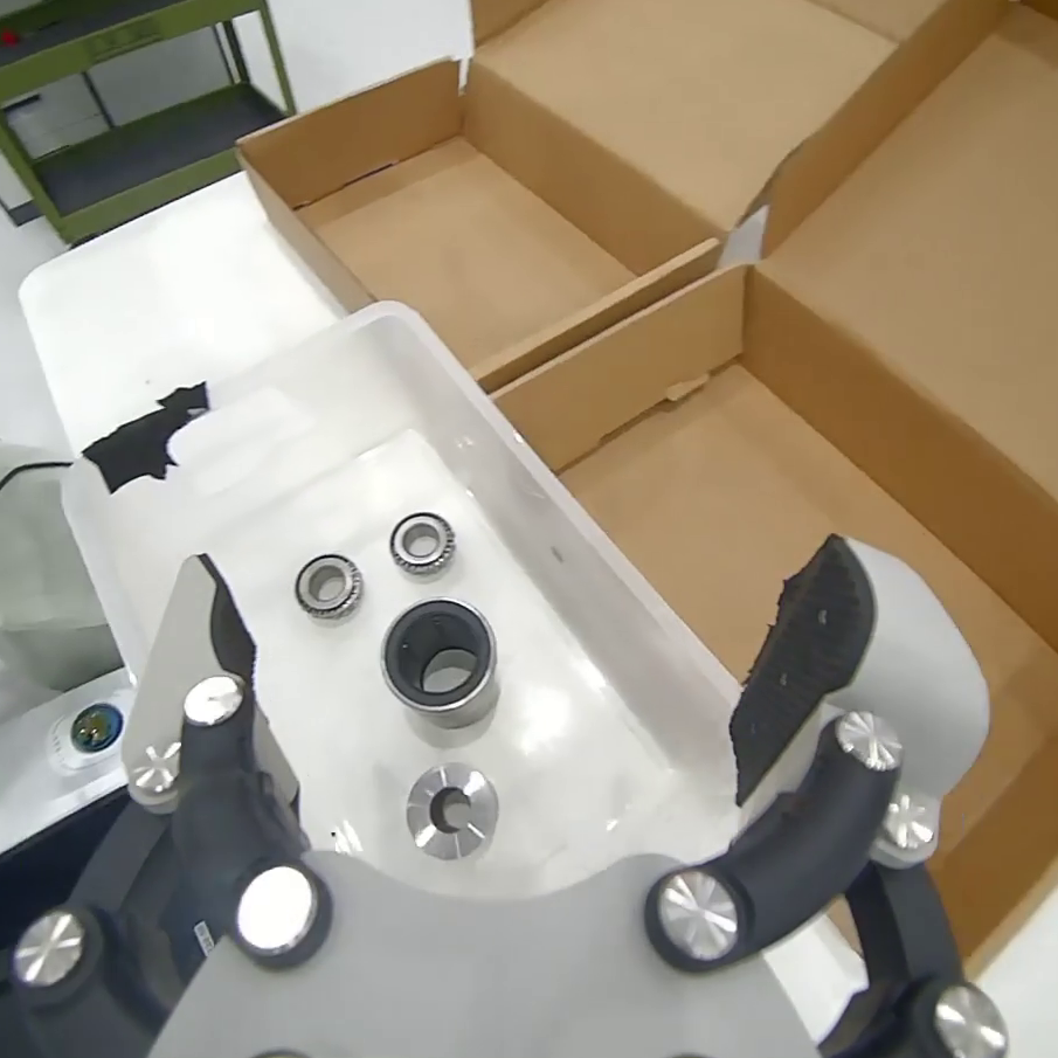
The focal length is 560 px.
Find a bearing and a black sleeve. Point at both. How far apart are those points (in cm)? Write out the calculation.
Bearing: at (330, 588), depth ≈ 32.9 cm
Black sleeve: at (440, 665), depth ≈ 29.8 cm
Gap in the image plane ≈ 7.9 cm
Depth gap = 32.9 − 29.8 = 3.1 cm
Total distance = √(gap in the image plane² + depth gap²) = √(7.9² + 3.1²) = 8.5 cm
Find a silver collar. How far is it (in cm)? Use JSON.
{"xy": [450, 810], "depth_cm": 24.3}
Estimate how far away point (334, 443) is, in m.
0.354
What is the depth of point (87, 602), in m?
0.542
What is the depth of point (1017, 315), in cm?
27.0
